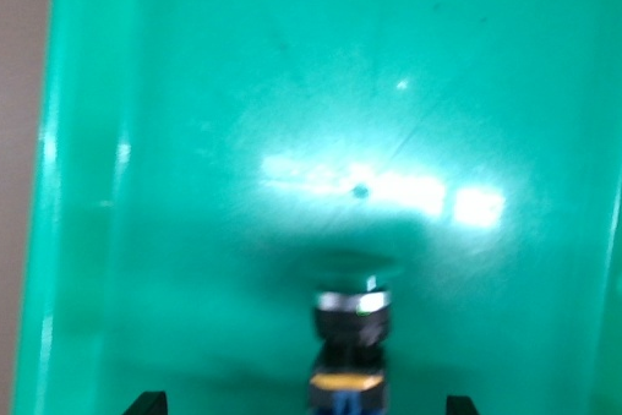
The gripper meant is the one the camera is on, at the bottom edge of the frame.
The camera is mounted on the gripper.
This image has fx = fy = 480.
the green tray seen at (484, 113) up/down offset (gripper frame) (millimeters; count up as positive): 106
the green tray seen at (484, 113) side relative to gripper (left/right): right
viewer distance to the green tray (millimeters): 196
